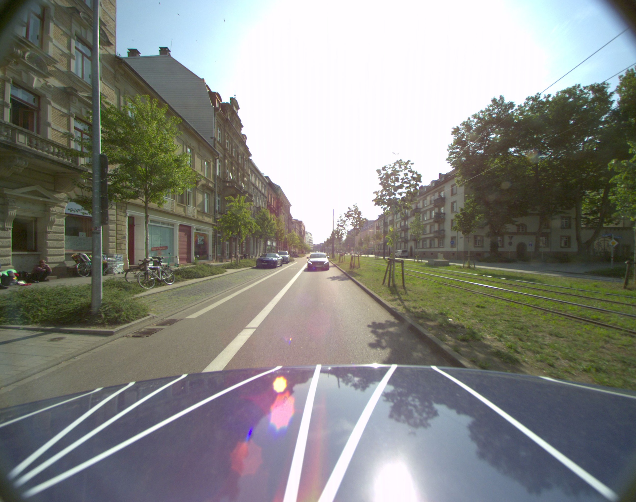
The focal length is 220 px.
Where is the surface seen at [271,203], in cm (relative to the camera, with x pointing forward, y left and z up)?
(5369, 1138, 1206)

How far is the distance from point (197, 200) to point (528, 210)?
40312 mm

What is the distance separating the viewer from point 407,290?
341 inches

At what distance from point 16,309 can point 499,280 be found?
17.8m

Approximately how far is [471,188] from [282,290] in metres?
40.2

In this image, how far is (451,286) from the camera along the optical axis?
10.3 m

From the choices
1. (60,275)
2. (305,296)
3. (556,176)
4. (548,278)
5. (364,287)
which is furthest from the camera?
(556,176)

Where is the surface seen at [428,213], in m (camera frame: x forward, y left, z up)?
(49.89, -24.37, 8.97)

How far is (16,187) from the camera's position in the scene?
857 centimetres

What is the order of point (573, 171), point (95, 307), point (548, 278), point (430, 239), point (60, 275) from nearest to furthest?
point (95, 307)
point (60, 275)
point (548, 278)
point (573, 171)
point (430, 239)

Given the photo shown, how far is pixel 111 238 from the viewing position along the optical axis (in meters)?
12.4

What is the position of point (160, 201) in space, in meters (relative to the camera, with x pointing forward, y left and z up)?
(9.68, 6.90, 2.25)

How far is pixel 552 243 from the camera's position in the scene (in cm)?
3706

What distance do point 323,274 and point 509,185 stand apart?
26710mm

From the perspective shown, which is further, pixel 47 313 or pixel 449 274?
pixel 449 274

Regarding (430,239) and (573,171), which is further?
(430,239)

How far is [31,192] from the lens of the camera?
347 inches

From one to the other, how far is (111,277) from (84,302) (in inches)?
317

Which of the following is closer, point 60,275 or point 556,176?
point 60,275

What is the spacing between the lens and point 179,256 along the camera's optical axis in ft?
62.0

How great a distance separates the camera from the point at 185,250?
19668mm

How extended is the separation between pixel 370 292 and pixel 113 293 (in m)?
8.57

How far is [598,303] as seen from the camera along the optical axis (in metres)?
6.95
